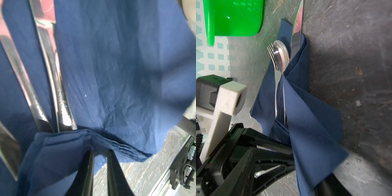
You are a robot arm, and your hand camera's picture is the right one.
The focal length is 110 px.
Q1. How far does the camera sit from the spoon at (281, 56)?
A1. approximately 151mm

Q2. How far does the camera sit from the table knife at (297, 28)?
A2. approximately 140mm

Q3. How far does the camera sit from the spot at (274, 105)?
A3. approximately 197mm

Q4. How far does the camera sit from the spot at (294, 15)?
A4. approximately 146mm

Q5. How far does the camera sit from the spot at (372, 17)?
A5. approximately 85mm

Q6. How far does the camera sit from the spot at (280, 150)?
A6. approximately 156mm

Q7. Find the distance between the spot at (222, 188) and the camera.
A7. approximately 55mm

